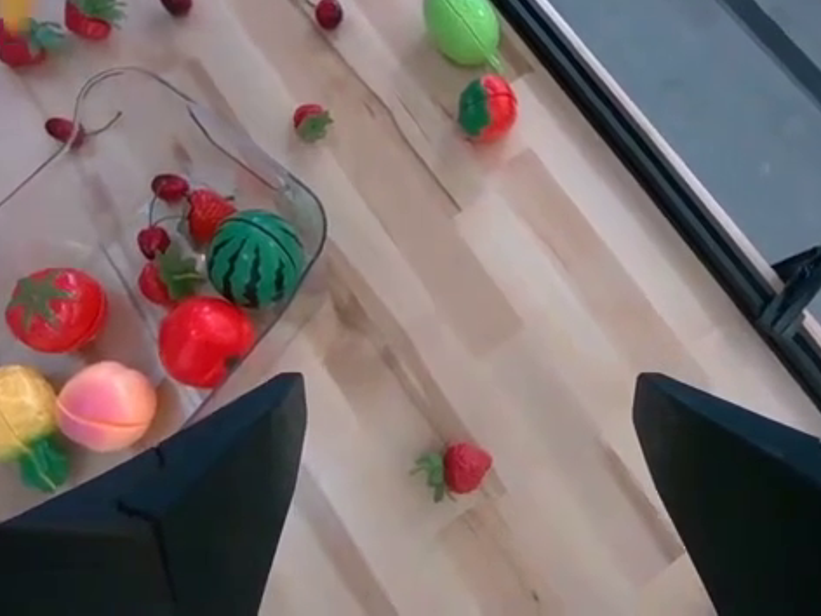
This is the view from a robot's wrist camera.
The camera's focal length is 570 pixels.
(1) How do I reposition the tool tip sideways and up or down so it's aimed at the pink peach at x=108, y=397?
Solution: 20.2 centimetres left / 11.6 centimetres down
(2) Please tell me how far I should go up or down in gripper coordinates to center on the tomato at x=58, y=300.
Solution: 6.3 centimetres down
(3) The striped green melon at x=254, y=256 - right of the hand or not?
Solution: nope
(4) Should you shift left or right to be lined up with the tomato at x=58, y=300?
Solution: left
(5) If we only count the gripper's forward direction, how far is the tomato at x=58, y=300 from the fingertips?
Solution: 22.0 centimetres
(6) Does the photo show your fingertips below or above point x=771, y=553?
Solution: above
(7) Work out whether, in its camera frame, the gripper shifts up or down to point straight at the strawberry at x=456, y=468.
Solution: down
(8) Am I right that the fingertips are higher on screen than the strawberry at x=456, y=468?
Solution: yep
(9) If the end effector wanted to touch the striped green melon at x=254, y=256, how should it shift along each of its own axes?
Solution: 11.8 centimetres left / 4.0 centimetres down / 23.4 centimetres forward
